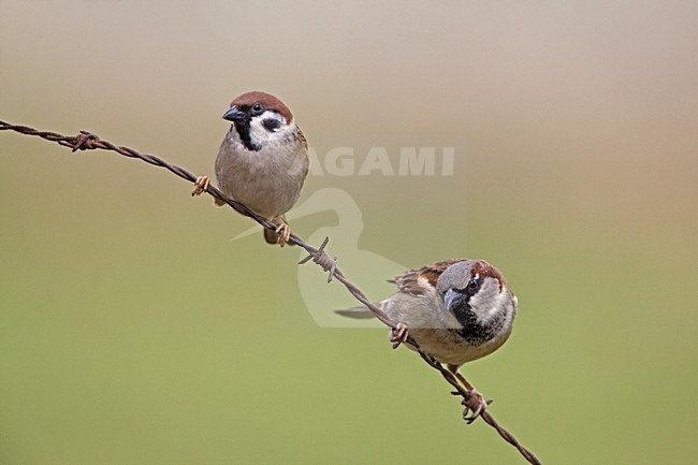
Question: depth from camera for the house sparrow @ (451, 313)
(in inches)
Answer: 17.5 in

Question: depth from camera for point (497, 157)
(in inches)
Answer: 21.2 in

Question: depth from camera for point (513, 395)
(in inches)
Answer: 21.5 in

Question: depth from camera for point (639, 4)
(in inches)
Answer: 21.6 in

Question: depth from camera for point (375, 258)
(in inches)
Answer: 18.2 in

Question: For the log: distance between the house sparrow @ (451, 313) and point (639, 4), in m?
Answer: 0.195 m

